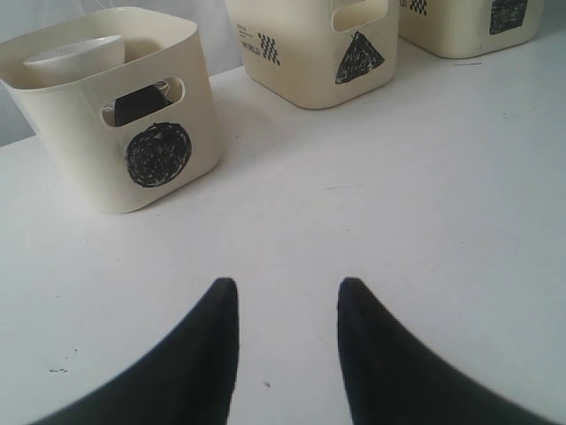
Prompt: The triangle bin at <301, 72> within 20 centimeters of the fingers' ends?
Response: no

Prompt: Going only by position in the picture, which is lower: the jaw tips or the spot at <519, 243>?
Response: the jaw tips

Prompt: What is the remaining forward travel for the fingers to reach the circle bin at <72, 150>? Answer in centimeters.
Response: 26.7

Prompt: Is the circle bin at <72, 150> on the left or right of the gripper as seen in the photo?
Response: left

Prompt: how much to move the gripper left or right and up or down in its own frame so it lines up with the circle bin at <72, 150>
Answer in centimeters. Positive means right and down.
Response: (-18.2, 2.7)

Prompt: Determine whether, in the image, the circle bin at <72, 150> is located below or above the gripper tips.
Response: above

